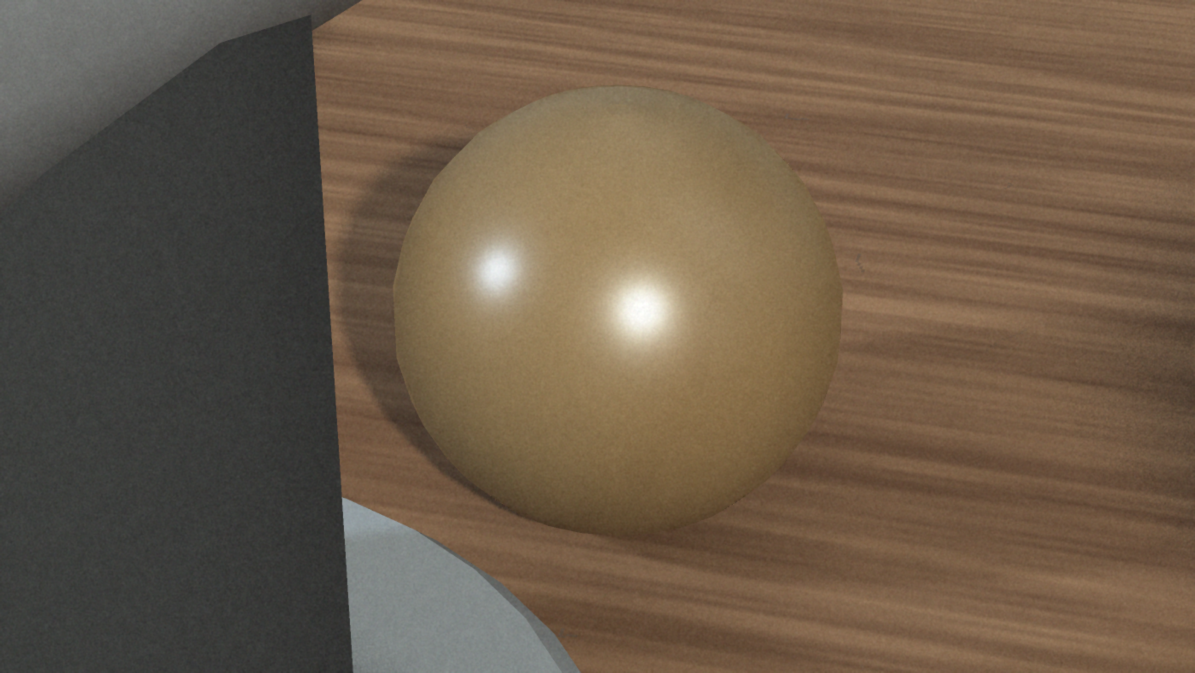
The distance from the camera to pixel <737, 136> is 0.37 m.
The ball seen at <617, 310> is at a depth of 0.35 m.
Pixel <39, 378> is at a depth of 0.22 m.
